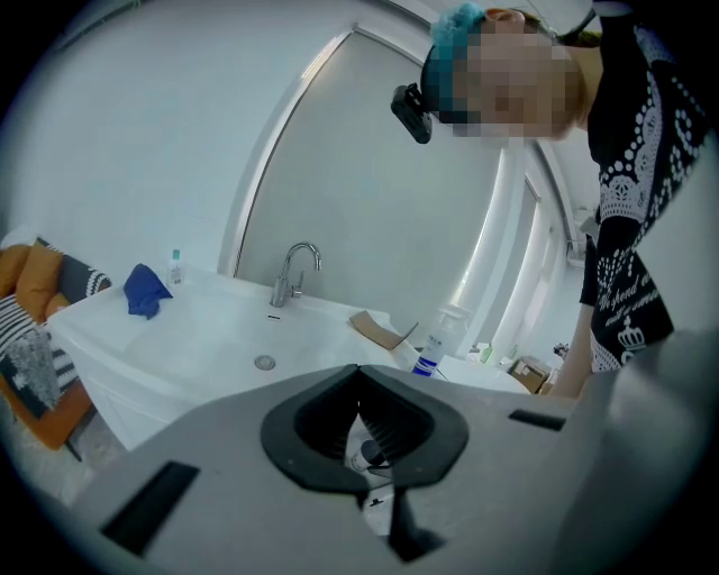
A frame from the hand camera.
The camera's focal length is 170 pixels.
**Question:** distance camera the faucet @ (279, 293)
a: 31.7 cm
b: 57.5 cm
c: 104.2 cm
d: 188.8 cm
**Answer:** b: 57.5 cm

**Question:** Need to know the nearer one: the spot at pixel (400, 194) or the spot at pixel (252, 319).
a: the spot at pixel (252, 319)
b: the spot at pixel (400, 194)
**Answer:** a: the spot at pixel (252, 319)

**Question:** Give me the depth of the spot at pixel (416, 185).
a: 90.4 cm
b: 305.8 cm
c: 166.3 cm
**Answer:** a: 90.4 cm

